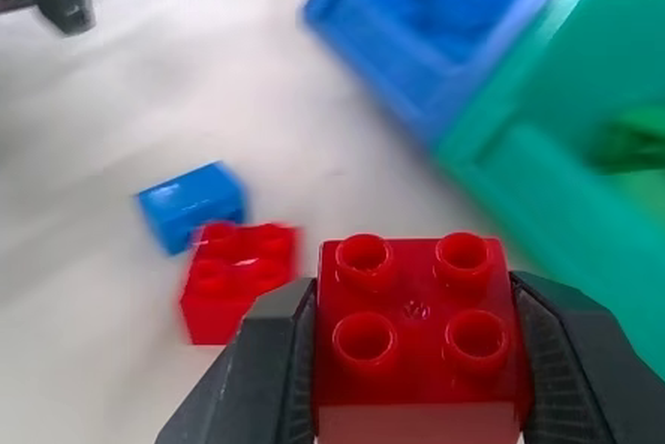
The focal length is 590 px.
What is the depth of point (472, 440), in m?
0.086
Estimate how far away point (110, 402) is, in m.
0.166
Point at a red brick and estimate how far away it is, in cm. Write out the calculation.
Position in the image: (420, 344)
Opposite edges: (317, 348), (522, 344)
Size in the image = sqrt((522 - 317)^2 + (348 - 344)^2) = 205 px
Actual size: about 3.0 cm
Distance from the camera = focal length * actual size / size in the image = 590 * 3.0 / 205 = 8.6 cm
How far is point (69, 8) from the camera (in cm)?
19.9
